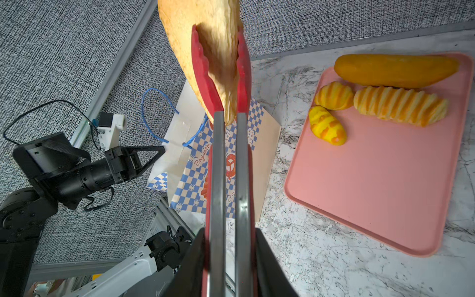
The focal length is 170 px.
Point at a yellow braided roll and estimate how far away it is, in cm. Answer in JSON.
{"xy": [419, 108], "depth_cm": 31.0}
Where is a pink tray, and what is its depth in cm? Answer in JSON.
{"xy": [376, 183], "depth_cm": 34.0}
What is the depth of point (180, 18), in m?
0.131
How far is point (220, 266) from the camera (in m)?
0.071
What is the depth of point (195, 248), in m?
0.076
